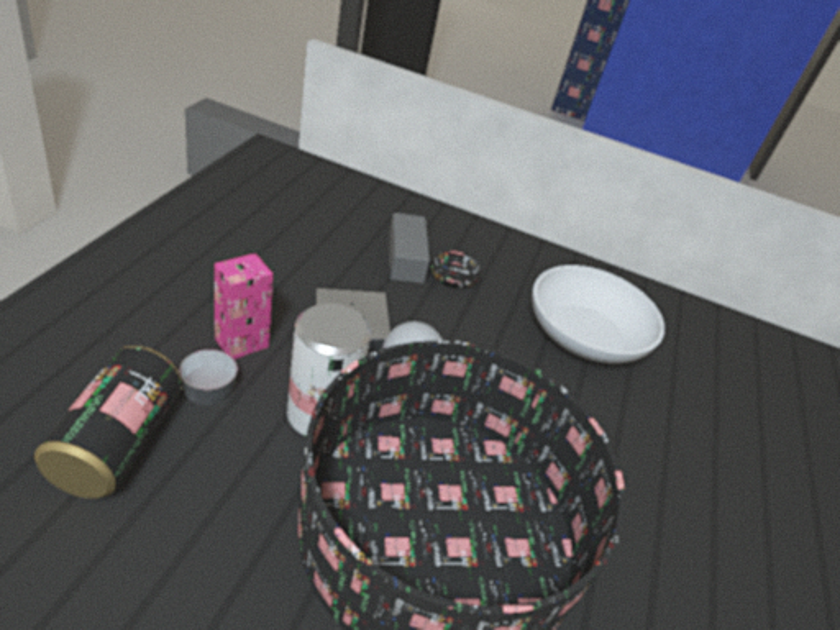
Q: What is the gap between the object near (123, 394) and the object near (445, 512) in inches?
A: 5.4 inches
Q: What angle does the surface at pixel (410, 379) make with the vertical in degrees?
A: 1 degree
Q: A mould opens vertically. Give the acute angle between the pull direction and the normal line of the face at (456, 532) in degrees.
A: 0 degrees
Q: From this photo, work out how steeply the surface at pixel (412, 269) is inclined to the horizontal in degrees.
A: 90 degrees
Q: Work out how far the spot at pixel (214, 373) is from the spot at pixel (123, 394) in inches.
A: 4.7 inches
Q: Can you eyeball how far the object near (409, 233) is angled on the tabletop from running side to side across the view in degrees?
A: 87 degrees
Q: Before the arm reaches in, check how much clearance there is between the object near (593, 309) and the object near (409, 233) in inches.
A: 5.3 inches
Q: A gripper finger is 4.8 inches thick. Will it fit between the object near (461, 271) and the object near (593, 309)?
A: no
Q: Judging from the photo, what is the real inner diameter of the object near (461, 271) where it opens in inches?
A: 2.5 inches
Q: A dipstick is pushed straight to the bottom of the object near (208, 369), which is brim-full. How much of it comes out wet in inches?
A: 0.8 inches
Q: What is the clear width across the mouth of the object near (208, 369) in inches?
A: 2.0 inches
